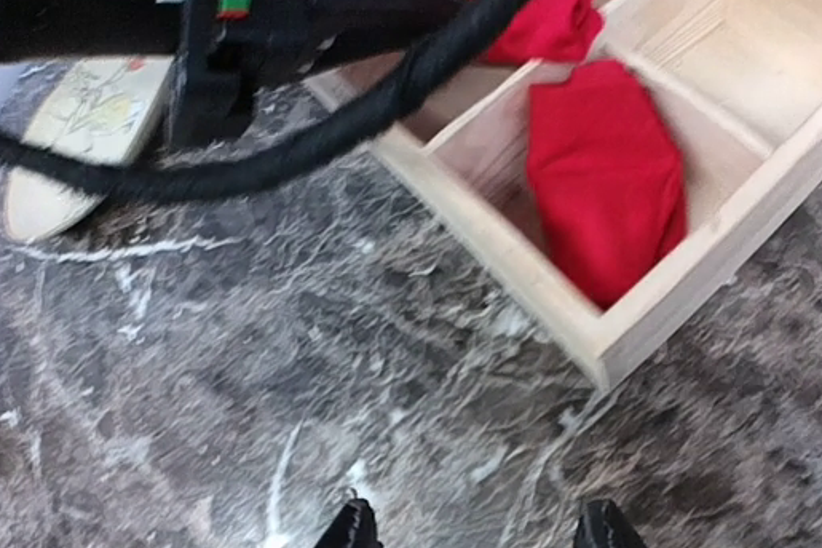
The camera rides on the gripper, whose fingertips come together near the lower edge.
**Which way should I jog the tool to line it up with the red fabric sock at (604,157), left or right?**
It's right for the red fabric sock at (604,157).

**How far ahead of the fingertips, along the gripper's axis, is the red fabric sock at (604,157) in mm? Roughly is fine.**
It's 111 mm.

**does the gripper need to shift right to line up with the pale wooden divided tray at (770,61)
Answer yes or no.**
Yes

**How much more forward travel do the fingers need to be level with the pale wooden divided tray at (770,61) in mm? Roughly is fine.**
Estimated 170 mm.

